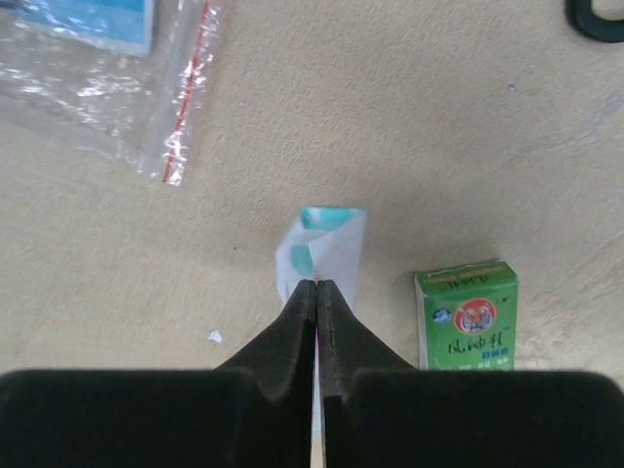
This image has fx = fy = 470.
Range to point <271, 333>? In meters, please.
0.098
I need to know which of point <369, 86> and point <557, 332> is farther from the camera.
point <557, 332>
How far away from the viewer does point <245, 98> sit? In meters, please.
0.144
